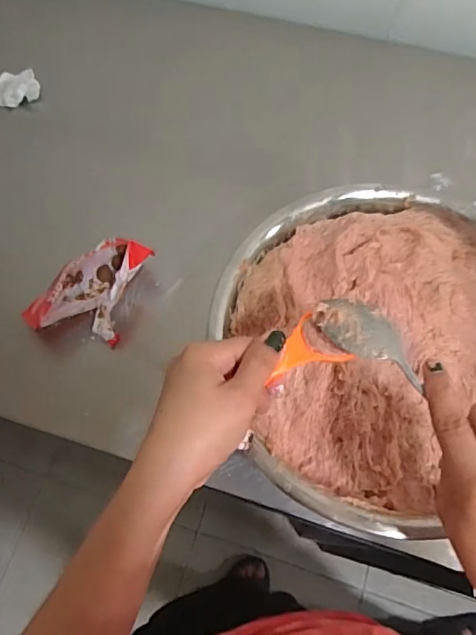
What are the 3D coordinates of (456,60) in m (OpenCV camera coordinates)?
(0.285, -0.336, 0.707)

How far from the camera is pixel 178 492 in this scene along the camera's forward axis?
0.276 meters

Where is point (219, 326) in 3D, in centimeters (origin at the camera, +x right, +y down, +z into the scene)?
(-1.6, 0.8, 42.5)

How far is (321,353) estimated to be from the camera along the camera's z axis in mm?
324

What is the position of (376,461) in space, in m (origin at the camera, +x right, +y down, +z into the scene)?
(0.109, 0.115, 0.413)

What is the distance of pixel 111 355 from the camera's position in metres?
0.537

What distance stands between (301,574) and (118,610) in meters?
1.002

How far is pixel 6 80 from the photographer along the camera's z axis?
63.9cm

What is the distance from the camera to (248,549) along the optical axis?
117.9cm

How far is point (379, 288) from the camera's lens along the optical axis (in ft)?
1.475

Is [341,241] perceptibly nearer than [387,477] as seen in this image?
No

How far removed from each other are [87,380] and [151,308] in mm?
102

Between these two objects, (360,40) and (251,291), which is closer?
(251,291)

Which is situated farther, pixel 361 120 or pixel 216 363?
pixel 361 120

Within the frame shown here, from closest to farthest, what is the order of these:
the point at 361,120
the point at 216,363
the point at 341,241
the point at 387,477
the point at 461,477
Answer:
the point at 461,477 < the point at 216,363 < the point at 387,477 < the point at 341,241 < the point at 361,120

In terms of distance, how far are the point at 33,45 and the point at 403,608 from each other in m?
1.283

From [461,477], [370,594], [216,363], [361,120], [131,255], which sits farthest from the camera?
[370,594]

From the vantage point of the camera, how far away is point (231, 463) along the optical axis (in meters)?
0.496

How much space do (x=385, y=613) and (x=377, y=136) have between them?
1023 millimetres

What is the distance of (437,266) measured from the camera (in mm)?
463

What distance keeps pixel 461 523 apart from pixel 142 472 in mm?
171

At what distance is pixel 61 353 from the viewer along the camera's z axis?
0.551 metres

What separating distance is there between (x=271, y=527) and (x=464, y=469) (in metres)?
1.008
